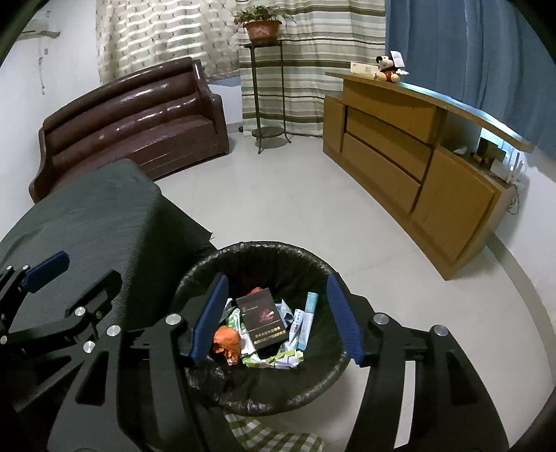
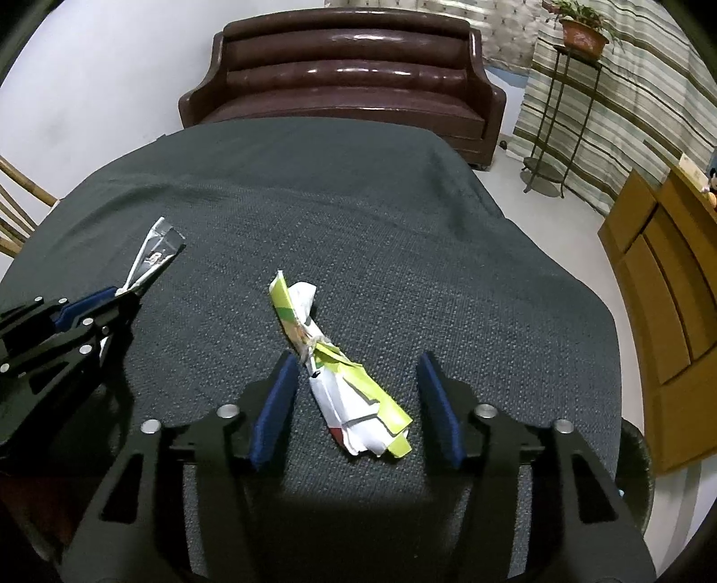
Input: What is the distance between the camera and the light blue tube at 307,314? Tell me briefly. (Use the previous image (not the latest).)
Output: Its depth is about 0.285 m.
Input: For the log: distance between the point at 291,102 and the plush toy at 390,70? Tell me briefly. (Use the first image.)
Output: Just about 1.027 m.
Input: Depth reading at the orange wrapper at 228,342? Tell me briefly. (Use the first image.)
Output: Maybe 0.255 m.
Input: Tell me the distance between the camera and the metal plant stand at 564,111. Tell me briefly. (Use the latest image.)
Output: 1.073 m or so.
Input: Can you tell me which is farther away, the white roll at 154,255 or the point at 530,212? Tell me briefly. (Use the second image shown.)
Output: That would be the point at 530,212.
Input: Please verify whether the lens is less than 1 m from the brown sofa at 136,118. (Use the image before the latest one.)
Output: no
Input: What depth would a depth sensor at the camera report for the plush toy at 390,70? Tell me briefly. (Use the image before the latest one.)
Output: Roughly 0.834 m from the viewpoint.
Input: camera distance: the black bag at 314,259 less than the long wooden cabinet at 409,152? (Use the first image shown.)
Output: yes
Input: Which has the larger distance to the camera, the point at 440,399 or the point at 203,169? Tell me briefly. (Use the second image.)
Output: That's the point at 203,169.
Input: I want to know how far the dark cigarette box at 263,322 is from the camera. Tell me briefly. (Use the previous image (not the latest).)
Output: Depth: 0.289 m.
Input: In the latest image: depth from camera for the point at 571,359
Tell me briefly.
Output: Somewhere near 0.120 m.
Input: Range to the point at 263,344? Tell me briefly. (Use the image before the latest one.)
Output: Roughly 0.275 m.
